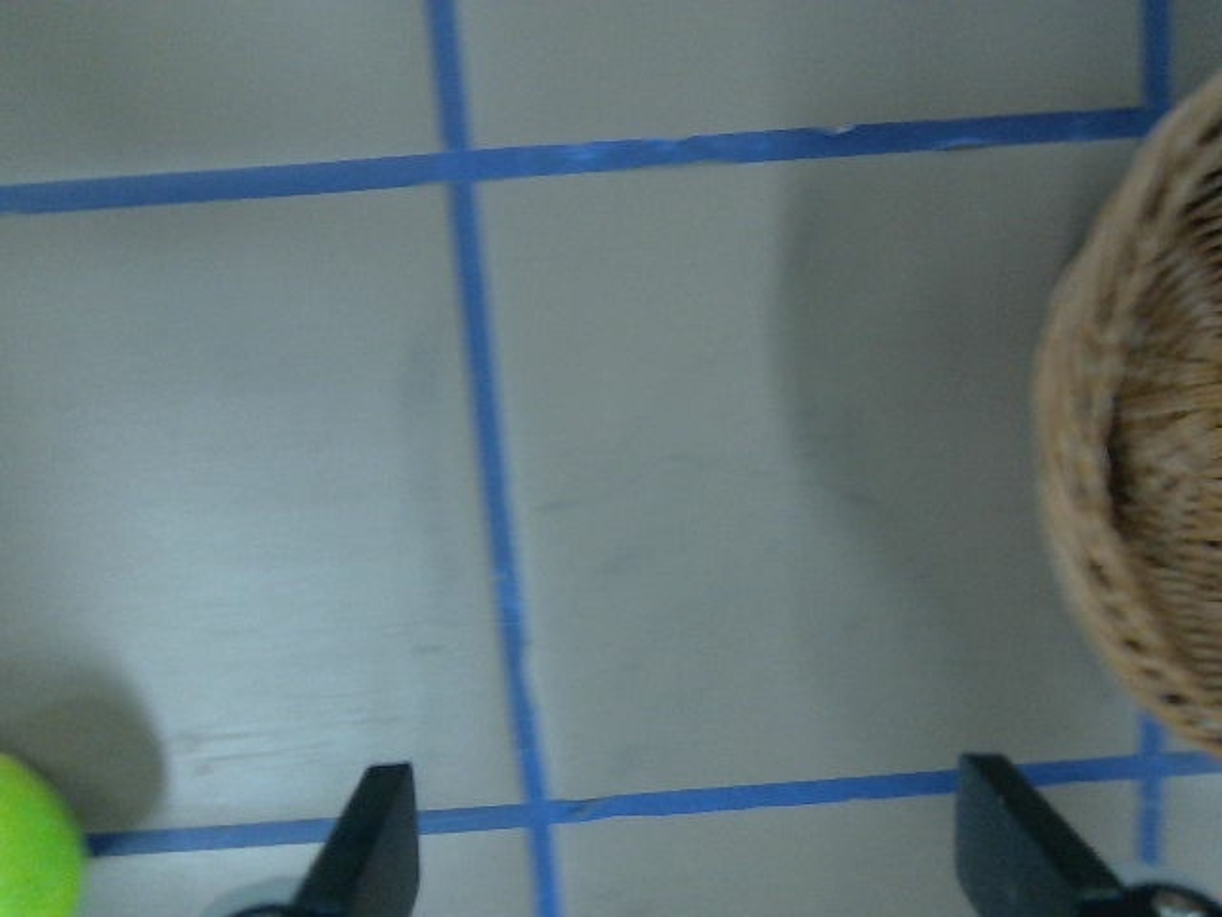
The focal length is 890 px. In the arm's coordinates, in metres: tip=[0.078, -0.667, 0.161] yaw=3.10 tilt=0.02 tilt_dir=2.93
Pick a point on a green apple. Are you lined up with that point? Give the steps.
Green apple: at (41, 835)
Going straight down, the gripper lands at: (642, 568)
Gap right in the image ~ -0.209 m
Gap up in the image ~ -0.082 m
Image right, in the arm's axes = (cos(yaw), sin(yaw)) = (cos(3.10), sin(3.10)) = (-0.999, 0.042)
Image up, in the arm's axes = (-sin(yaw), cos(yaw)) = (-0.042, -0.999)
Move = gap right * image right + gap up * image up = -0.209 * (-0.999, 0.042) + (-0.082) * (-0.042, -0.999) = (0.212, 0.073) m
Goal = tip + move = (0.078, -0.667) + (0.212, 0.073) = (0.290, -0.594) m
Distance to move = sqrt(0.212**2 + 0.073**2) = 0.224 m
Lined up (within 0.02 m)? 0.224 >= 0.02, so no
